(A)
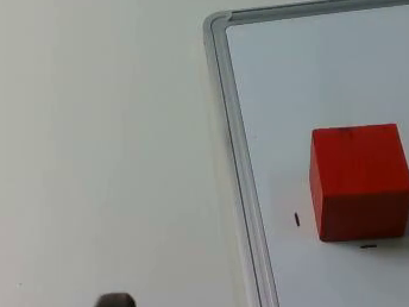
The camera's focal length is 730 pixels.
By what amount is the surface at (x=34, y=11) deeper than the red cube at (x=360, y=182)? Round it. 21 cm
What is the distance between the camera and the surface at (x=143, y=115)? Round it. 53 cm
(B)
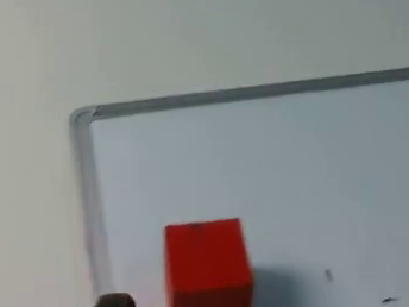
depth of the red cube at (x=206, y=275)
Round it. 43 cm
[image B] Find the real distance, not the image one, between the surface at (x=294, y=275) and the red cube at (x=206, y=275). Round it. 9 cm
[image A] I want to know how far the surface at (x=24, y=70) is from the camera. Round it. 57 cm
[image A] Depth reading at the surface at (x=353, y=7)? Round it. 60 cm
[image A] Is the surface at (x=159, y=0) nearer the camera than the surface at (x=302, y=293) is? nope
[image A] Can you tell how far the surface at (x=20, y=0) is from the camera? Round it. 63 cm
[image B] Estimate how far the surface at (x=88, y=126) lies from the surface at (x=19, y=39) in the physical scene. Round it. 15 cm
